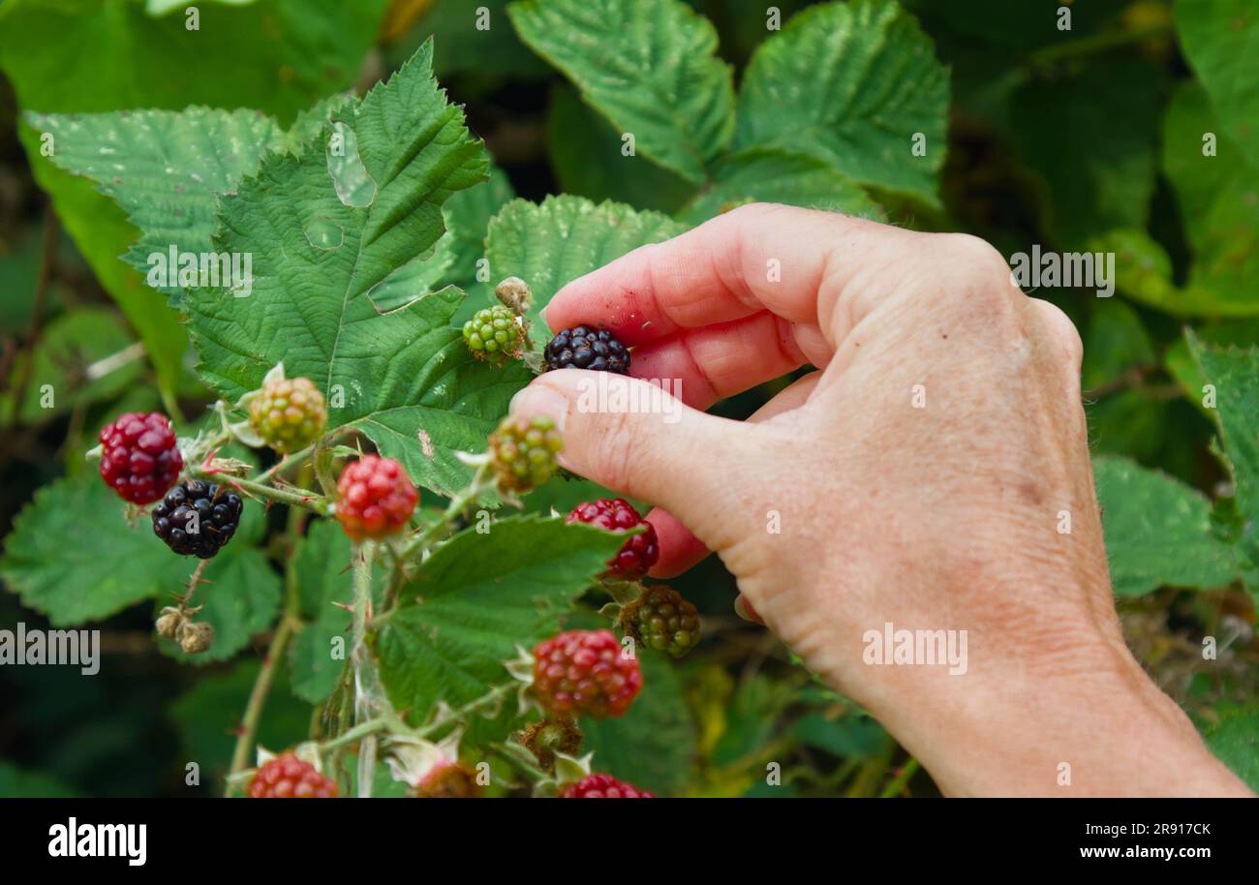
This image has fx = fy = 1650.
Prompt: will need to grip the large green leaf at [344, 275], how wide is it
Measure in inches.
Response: 2.6 inches

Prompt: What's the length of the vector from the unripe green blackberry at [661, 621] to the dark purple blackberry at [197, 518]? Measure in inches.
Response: 4.3 inches

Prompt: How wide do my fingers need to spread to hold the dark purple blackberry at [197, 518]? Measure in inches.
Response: 0.7 inches

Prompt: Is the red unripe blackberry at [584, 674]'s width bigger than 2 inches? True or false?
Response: False

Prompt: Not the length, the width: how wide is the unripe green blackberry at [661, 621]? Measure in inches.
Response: 0.6 inches

